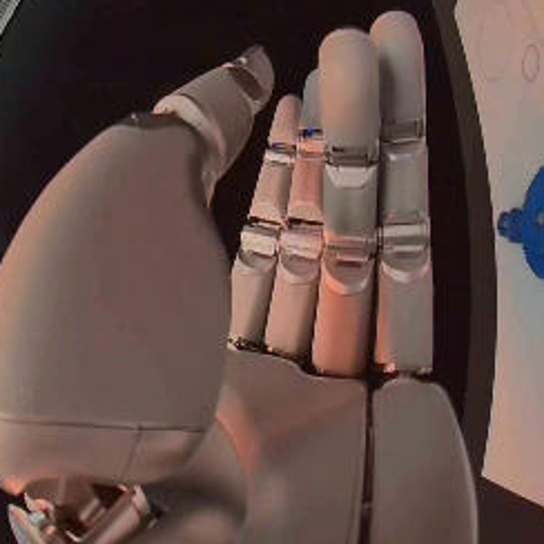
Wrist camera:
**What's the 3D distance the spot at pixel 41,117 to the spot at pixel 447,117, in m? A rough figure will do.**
0.99m

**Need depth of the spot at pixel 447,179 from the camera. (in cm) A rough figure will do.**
50cm

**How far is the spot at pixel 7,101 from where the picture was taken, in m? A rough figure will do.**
0.66m

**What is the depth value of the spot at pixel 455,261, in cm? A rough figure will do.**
51cm

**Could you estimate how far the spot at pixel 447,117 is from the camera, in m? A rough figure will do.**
0.51m

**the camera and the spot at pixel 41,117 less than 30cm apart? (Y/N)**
N

